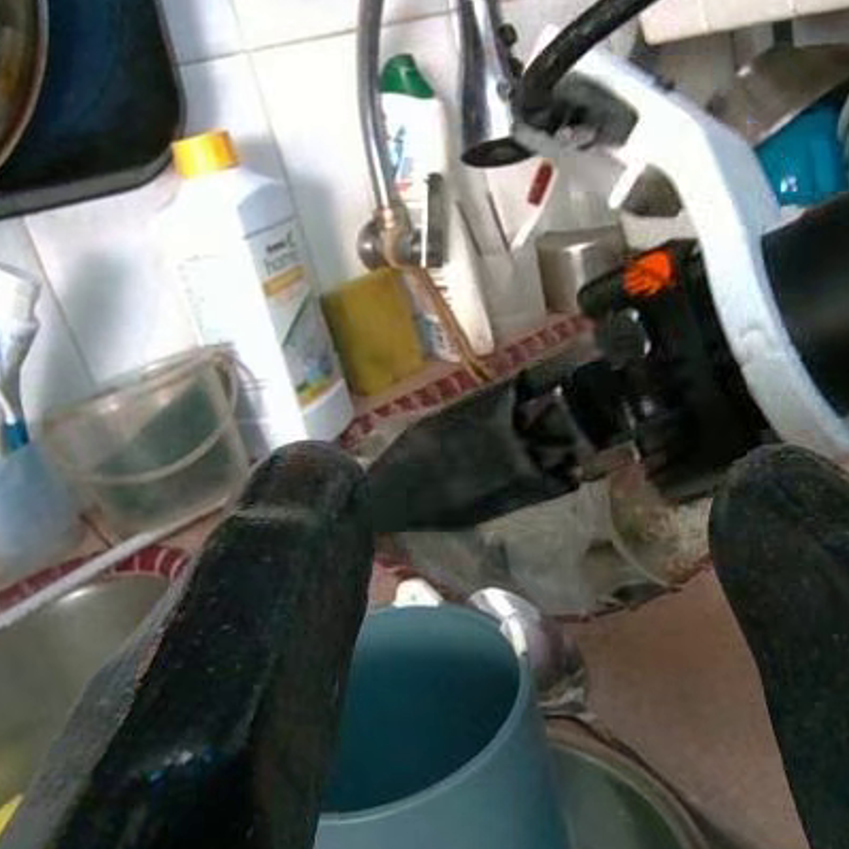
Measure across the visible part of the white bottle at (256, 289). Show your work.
Physical size ≈ 8.7 cm
Edges: (190, 309), (312, 273)
Size in the image = √((312 − 190)² + (309 − 273)²) = 127 px
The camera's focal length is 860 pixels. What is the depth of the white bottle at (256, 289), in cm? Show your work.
Distance from the camera = focal length × physical size / size in the image = 860 × 8.7 / 127 = 58.9 cm
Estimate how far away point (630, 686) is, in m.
0.33
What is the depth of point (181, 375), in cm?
52.9
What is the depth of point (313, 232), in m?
0.69
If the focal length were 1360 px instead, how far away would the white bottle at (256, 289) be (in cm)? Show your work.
Distance from the camera = focal length × physical size / size in the image = 1360 × 8.7 / 127 = 93.2 cm
